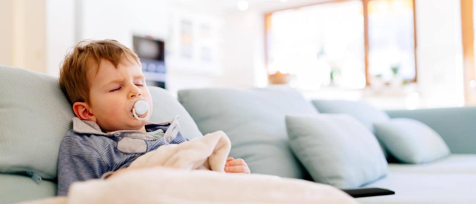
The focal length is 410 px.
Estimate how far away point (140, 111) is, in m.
1.046
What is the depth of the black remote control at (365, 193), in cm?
131.2
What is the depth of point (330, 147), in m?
1.613
